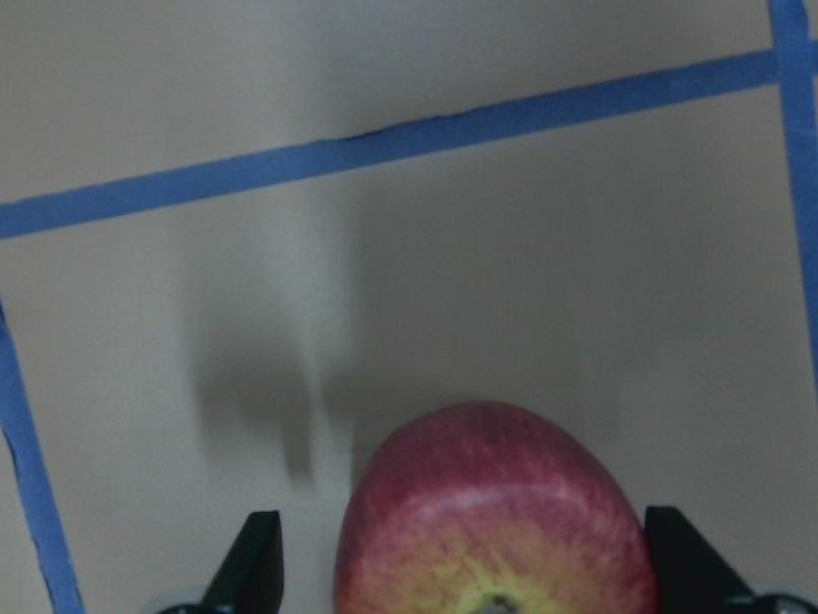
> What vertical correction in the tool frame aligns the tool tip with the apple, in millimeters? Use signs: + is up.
16
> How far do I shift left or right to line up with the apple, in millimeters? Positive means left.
-3
